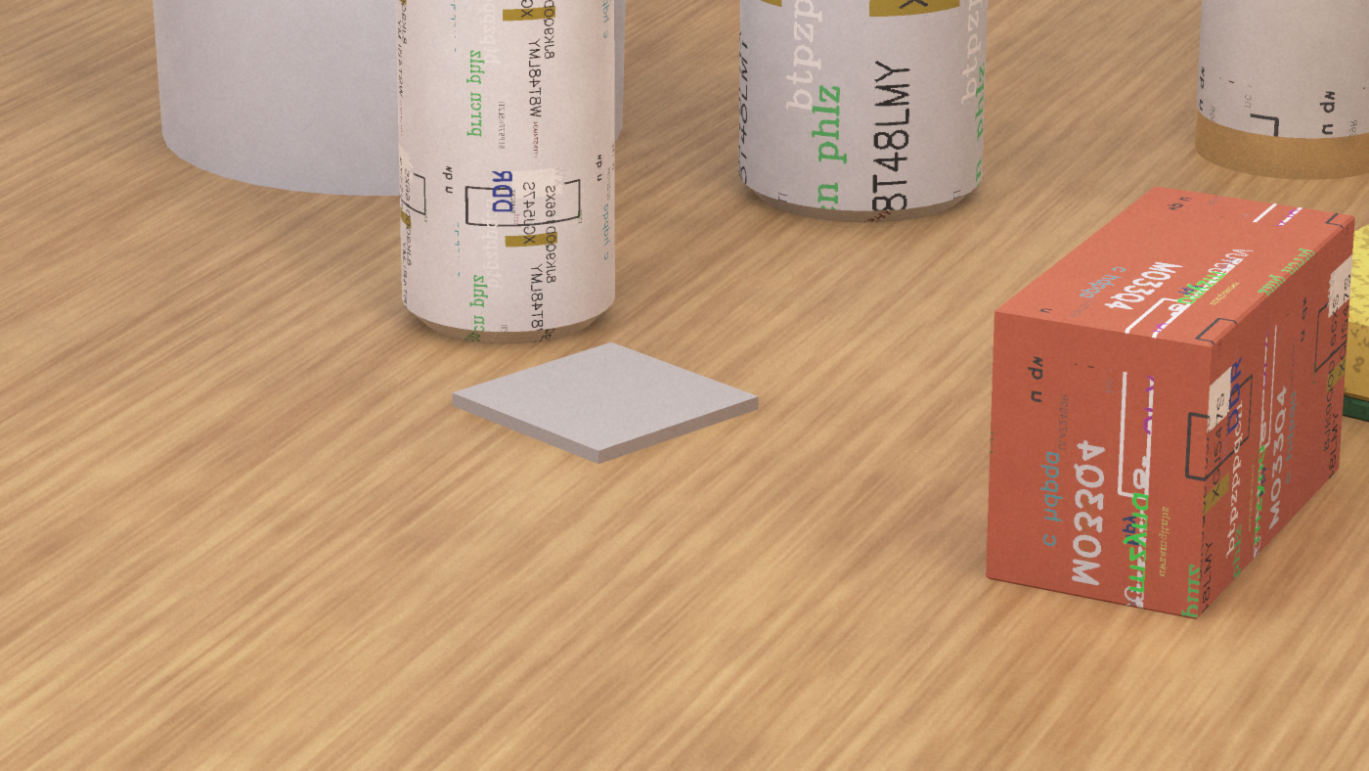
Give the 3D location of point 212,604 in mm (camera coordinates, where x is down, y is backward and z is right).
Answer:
(57, -1064, -123)

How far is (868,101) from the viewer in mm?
1342

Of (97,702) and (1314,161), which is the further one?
(1314,161)

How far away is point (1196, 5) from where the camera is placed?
1622mm

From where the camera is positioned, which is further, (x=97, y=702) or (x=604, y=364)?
(x=604, y=364)

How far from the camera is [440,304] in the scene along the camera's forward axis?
124.7 centimetres

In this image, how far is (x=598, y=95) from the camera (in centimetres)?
123.4

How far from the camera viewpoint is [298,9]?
136.7 cm

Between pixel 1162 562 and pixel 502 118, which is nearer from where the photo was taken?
pixel 1162 562

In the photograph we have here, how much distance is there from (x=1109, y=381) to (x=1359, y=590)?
0.093 m

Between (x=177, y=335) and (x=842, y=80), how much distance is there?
0.240 meters

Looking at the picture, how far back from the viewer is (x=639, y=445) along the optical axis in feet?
3.829

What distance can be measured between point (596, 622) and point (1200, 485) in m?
0.159

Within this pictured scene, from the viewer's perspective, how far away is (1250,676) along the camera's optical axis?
1024 millimetres

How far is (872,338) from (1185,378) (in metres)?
0.232

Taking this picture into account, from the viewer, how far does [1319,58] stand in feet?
4.571

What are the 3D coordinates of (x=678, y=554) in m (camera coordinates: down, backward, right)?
(0.045, -1.097, -0.002)
